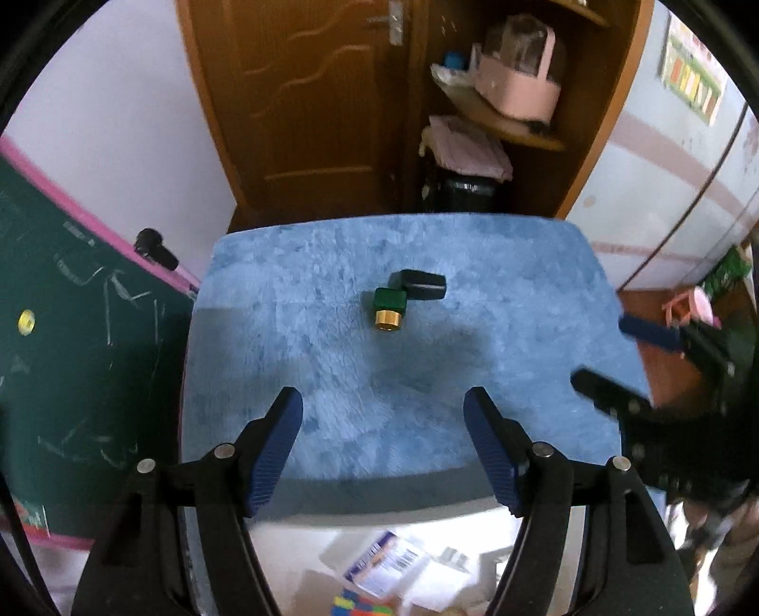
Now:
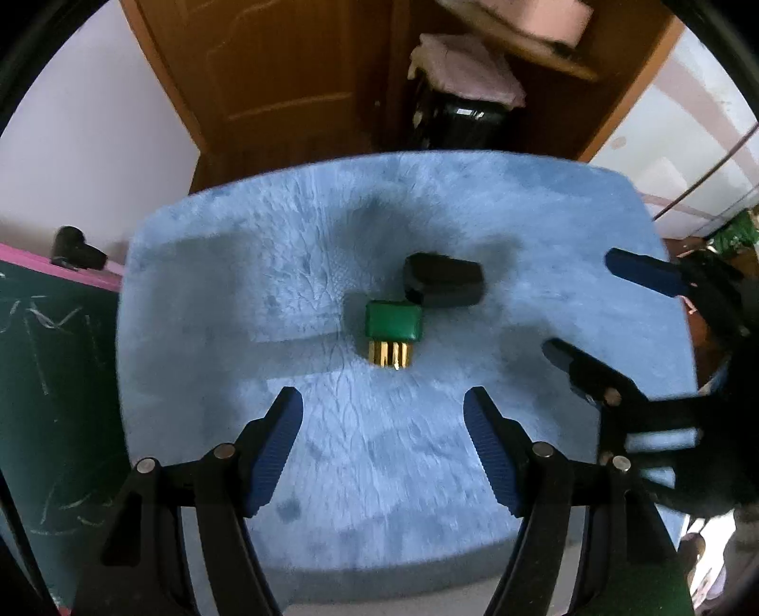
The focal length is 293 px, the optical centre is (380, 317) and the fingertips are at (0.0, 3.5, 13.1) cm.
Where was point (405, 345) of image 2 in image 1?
[397, 314]
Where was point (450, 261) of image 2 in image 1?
[426, 273]
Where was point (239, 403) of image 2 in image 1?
[286, 349]
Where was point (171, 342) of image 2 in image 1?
[242, 312]
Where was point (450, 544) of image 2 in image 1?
[425, 461]
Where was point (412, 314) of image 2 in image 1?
[401, 296]
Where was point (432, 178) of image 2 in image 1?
[420, 230]
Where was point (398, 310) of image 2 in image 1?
[393, 293]
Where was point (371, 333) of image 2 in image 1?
[377, 305]
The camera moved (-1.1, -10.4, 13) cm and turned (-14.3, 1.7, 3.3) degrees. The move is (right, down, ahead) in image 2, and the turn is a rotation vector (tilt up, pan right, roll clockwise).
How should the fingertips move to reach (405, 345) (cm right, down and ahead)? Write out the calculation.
Same point in image 1: (397, 314)
Lens distortion: small
With the camera's turn undone = (397, 314) rotated by (14.3, -1.7, -3.3) degrees = (386, 238)
Disparity in y = 238 − 345 = -107 px
Pixels from centre = 238 − 317 = -79 px
Depth = (focal length × move down − pixels from centre × move ahead) / disparity = (293 × (-10.4) − (-79) × 13) / (-107) = (-3047.2 − (-1027)) / (-107) = -2020.2 / (-107) = 18.9 cm
Right of the camera = (x − centre x) × depth / focal length = (405 − 380) × 18.9 / 293 = 1.6 cm
Down from the camera = (y − centre y) × depth / focal length = (345 − 317) × 18.9 / 293 = 1.8 cm
From the fingertips = (right, down, depth) − fingertips = (1.6, 1.8, 18.9) − (0.0, 3.5, 13.1) = (1.6, -1.7, 5.8) cm
Between the fingers? no
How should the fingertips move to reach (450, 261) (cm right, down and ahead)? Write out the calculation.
Same point in image 1: (426, 273)
Lens distortion: small
With the camera's turn undone = (426, 273) rotated by (14.3, -1.7, -3.3) degrees = (415, 191)
Disparity in y = 191 − 261 = -70 px
Pixels from centre = 191 − 317 = -126 px
Depth = (focal length × move down − pixels from centre × move ahead) / disparity = (293 × (-10.4) − (-126) × 13) / (-70) = (-3047.2 − (-1638)) / (-70) = -1409.2 / (-70) = 20.1 cm
Right of the camera ≈ 5.0 cm
Down from the camera ≈ -4.0 cm
From the fingertips = (right, down, depth) − fingertips = (5.0, -4.0, 20.1) − (0.0, 3.5, 13.1) = (5.0, -7.5, 7.0) cm
Between the fingers? no
